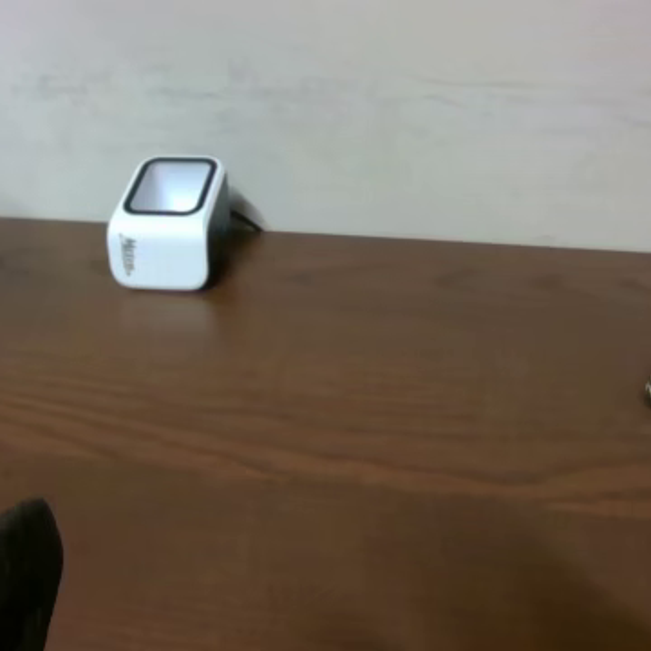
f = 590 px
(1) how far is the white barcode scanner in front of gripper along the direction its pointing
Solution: 396 mm.
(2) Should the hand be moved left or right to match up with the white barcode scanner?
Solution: Left.
